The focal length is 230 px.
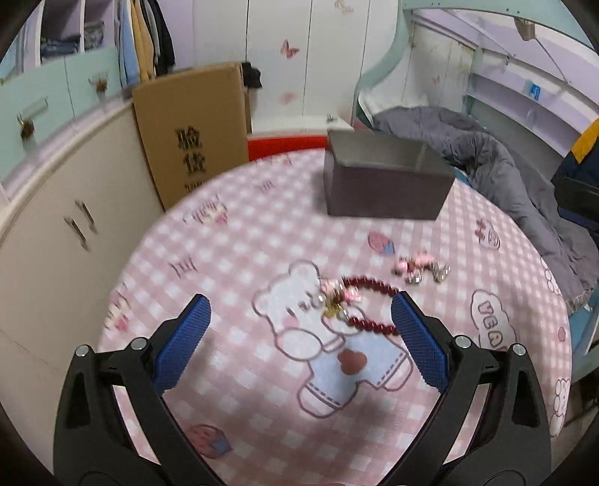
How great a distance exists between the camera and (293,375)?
136 mm

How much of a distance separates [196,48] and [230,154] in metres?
0.90

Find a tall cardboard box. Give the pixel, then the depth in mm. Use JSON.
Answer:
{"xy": [195, 138], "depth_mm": 808}

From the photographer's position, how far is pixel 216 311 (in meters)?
0.17

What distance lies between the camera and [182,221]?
0.24m

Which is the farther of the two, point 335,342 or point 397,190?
point 397,190

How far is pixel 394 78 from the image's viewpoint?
135.9 cm

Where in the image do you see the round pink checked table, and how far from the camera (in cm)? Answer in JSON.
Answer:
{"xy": [243, 247], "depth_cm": 21.7}

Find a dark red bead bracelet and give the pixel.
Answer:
[369,307]

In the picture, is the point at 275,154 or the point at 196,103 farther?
the point at 275,154

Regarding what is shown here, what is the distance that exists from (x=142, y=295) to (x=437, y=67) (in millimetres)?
2189

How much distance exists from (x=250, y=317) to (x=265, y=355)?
0.03 metres

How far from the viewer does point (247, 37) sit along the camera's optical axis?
3.384 feet

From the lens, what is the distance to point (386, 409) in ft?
0.38

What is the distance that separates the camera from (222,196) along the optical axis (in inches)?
10.68

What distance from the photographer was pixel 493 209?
0.29 meters

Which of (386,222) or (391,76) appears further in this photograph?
(391,76)

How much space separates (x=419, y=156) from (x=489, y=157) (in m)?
0.94

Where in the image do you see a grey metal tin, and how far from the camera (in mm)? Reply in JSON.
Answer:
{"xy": [386, 185], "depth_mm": 221}

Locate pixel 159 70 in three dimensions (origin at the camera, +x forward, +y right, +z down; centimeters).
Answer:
(83.4, -75.7, -85.7)

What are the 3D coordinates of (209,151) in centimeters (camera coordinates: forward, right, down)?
(86.6, -37.8, -33.1)
